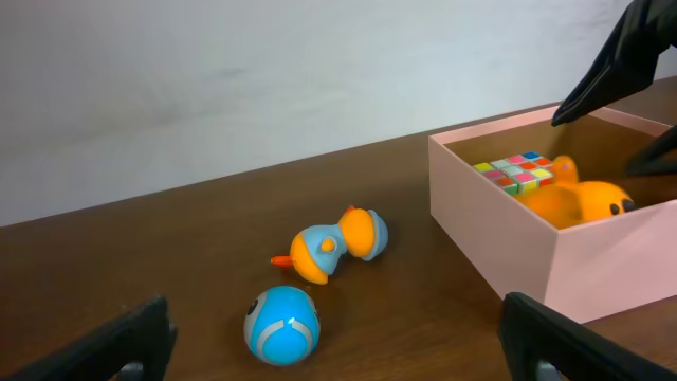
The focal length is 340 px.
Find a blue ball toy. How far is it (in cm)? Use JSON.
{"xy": [280, 321], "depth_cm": 24.9}
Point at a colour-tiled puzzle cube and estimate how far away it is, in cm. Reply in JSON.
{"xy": [518, 173], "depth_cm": 36.1}
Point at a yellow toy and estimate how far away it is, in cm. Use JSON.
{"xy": [572, 202], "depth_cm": 29.6}
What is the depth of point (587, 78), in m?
0.217
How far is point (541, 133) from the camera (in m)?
0.392
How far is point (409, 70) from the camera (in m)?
0.595
